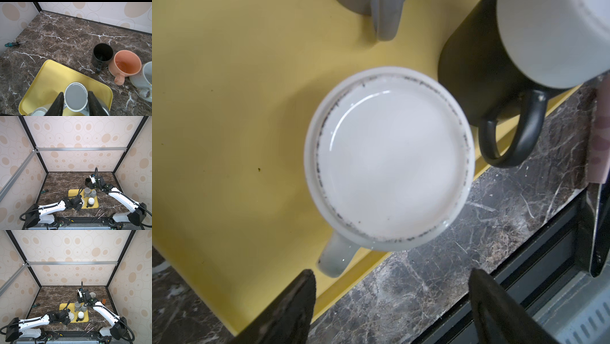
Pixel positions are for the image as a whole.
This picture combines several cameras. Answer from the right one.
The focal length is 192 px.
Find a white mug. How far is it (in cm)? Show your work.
Location: (389, 157)
Edge pixels: (306, 179), (473, 155)
Size in pixels = √((473 - 306)² + (179 - 155)²) = 169 px
Real size ≈ 7.9 cm
Distance = focal length × real size / size in pixels = 192 × 7.9 / 169 = 9.0 cm
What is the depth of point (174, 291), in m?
0.15
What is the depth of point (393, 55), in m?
0.17
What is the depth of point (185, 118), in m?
0.14
